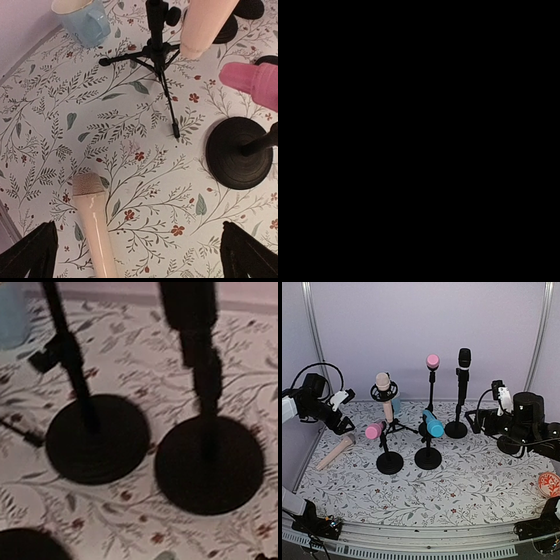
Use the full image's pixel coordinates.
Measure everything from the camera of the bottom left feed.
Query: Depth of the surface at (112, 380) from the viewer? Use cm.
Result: The range from the camera to the surface at (112, 380) is 53.3 centimetres.
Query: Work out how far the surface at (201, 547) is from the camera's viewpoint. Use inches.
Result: The distance between the lens and the surface at (201, 547) is 15.3 inches.
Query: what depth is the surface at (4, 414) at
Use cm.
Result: From where the picture was taken, the surface at (4, 414) is about 52.1 centimetres away.
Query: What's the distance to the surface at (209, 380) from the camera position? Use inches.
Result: From the lens, the surface at (209, 380) is about 13.0 inches away.
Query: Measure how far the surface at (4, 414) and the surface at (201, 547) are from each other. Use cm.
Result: The surface at (4, 414) and the surface at (201, 547) sit about 28.3 centimetres from each other.
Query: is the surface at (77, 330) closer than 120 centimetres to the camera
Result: yes
